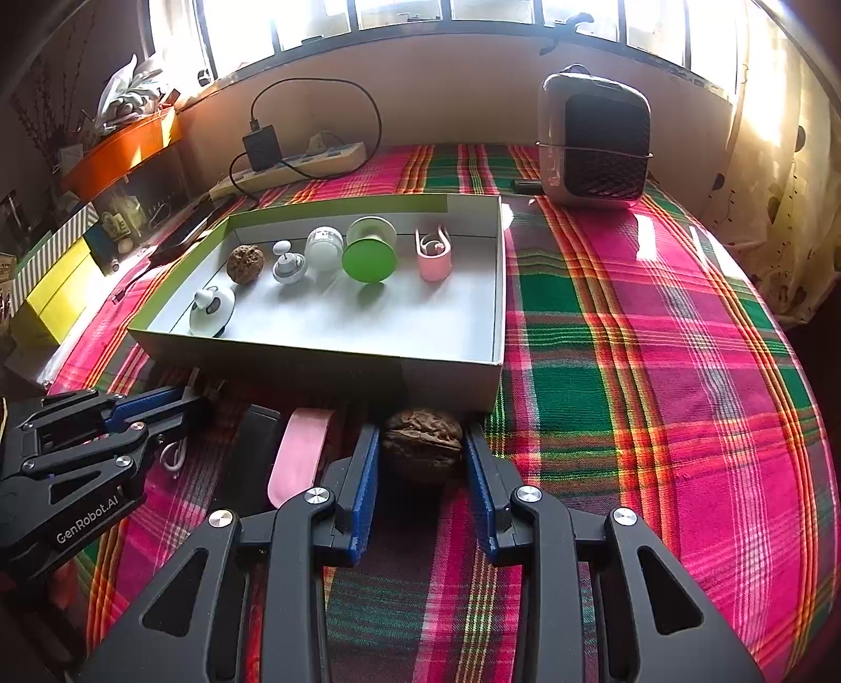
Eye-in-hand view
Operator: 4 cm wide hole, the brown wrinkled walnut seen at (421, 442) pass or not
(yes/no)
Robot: yes
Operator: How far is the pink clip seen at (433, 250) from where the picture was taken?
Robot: 20.5 cm
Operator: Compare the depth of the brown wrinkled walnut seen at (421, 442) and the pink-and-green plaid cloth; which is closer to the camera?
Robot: the brown wrinkled walnut
